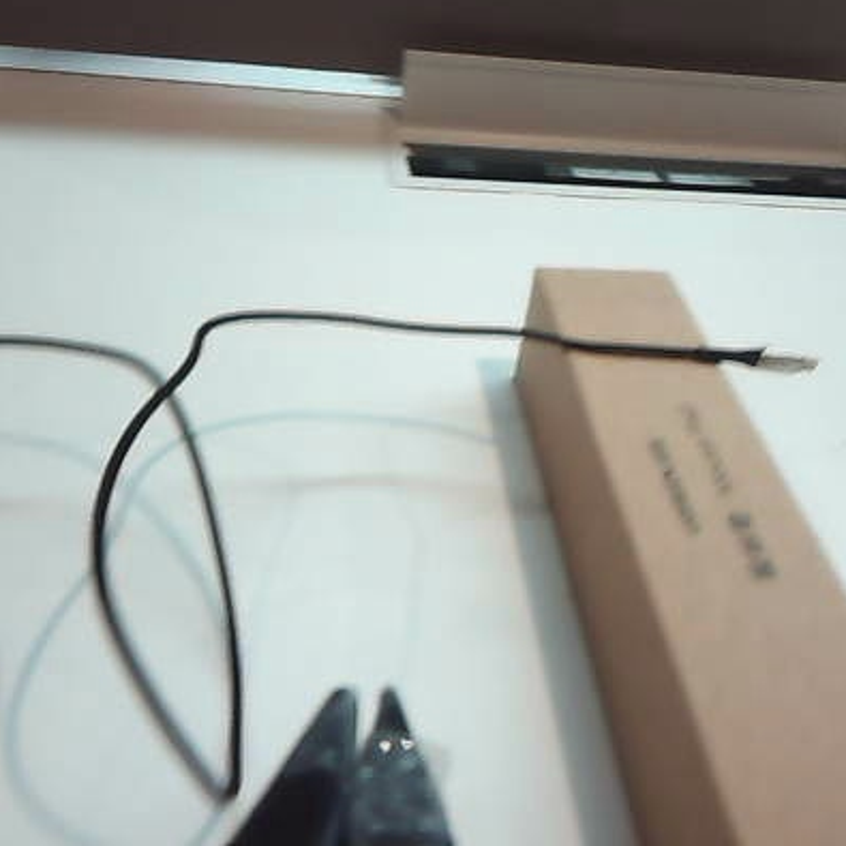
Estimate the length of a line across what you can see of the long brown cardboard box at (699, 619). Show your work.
Physical size ≈ 8.5 cm
Opposite edges: (599, 673), (822, 554)
Size in pixels = √((822 - 599)² + (673 - 554)²) = 253 px
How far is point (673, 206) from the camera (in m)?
0.685
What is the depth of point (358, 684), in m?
0.333
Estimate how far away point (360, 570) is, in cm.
37.4
